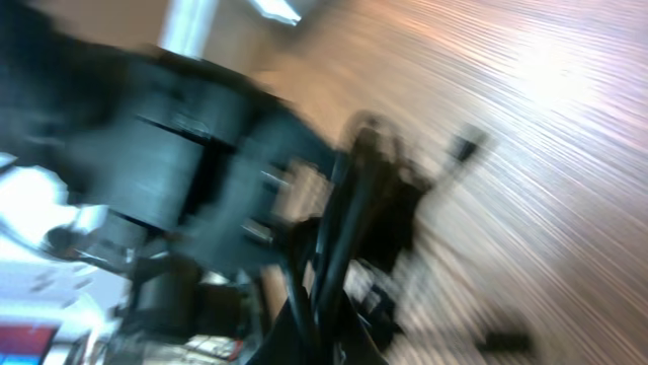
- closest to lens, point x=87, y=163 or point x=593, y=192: Point x=87, y=163
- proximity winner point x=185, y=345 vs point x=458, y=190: Point x=458, y=190
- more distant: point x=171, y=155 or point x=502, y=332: Point x=502, y=332
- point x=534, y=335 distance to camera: 19.2 cm
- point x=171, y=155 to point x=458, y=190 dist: 22.1 cm
